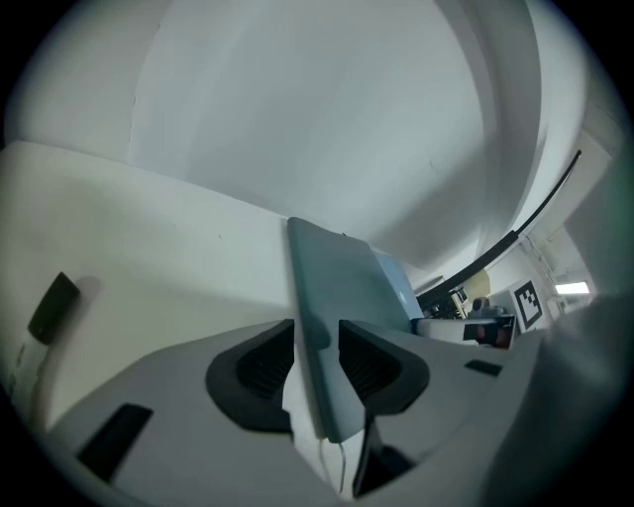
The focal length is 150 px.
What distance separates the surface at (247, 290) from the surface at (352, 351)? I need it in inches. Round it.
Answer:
3
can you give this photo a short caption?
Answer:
gripper jaws around a flat grey-green object
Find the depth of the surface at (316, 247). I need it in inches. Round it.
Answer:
6
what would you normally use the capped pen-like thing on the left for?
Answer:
it looks like a marker, which is used for writing or drawing.
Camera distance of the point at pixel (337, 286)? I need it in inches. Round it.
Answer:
6
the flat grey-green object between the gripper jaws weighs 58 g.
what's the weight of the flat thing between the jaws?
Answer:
58 g
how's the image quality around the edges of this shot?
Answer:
dark corners with strong fisheye distortion
